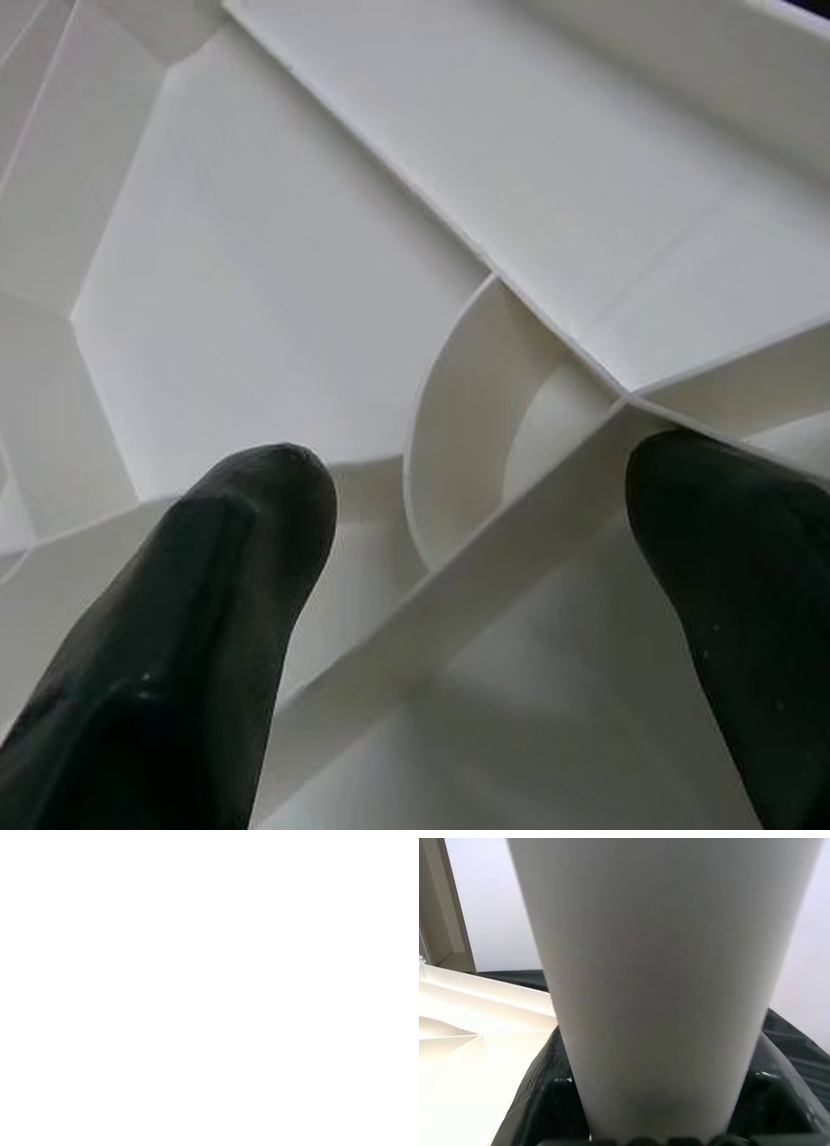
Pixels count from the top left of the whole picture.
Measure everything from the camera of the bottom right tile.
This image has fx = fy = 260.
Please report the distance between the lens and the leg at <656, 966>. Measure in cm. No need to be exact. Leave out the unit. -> 5
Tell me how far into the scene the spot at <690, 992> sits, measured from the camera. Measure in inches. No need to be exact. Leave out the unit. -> 2
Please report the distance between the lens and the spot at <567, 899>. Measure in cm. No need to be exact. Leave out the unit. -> 4
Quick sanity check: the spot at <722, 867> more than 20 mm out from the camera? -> yep
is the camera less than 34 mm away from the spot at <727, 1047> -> nope
